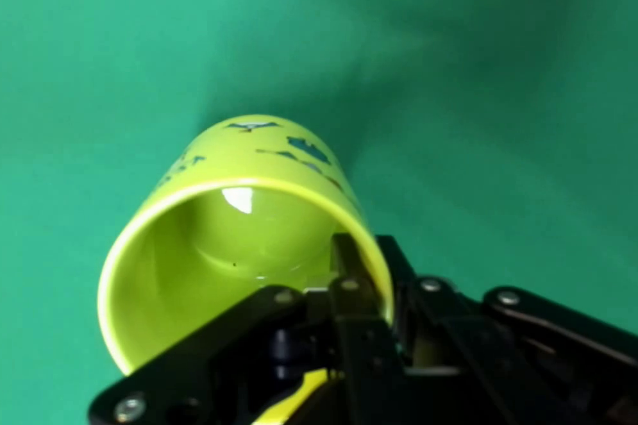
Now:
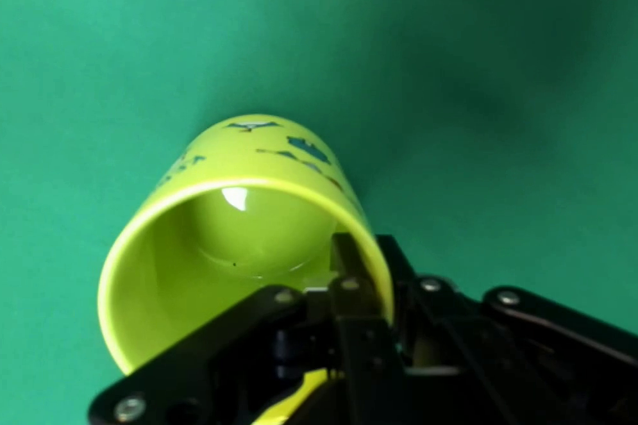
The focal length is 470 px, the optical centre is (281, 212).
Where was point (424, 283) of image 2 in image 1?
on the gripper
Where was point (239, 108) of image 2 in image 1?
hidden
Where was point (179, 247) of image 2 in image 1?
moved
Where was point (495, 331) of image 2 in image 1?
on the gripper
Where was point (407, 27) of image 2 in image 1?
[477, 131]
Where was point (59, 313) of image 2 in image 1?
hidden
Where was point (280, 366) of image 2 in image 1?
on the gripper
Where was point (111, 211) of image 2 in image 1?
hidden
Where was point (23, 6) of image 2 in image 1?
[158, 135]
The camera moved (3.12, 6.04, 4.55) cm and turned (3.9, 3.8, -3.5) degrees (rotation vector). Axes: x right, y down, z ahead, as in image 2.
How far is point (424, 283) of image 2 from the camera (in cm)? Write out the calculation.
In image 1: it moves with the camera, so can't triangulate
Estimated depth ~ 12.8 cm
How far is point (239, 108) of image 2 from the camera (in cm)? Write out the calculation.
In image 1: hidden, so can't triangulate
Estimated depth ~ 21.4 cm
